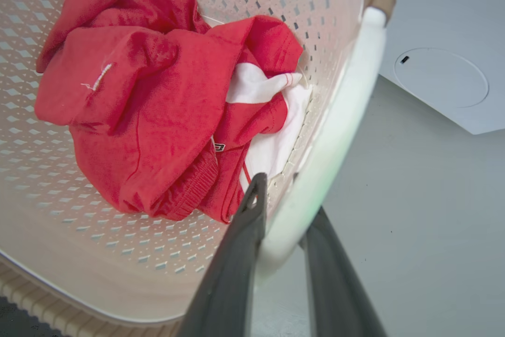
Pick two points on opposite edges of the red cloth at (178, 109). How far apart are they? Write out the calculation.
True span: about 21.7 cm
Opposite edges: (42, 78), (273, 132)
Span in pixels = sqrt((273 - 42)^2 + (132 - 78)^2) = 237 px
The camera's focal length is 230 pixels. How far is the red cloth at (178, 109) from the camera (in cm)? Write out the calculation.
Depth = focal length * true span / span in pixels = 230 * 21.7 / 237 = 21.1 cm
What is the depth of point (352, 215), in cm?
38.8
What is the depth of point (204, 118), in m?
0.206
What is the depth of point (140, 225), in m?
0.207
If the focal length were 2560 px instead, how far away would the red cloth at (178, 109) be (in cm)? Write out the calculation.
Depth = focal length * true span / span in pixels = 2560 * 21.7 / 237 = 234.4 cm
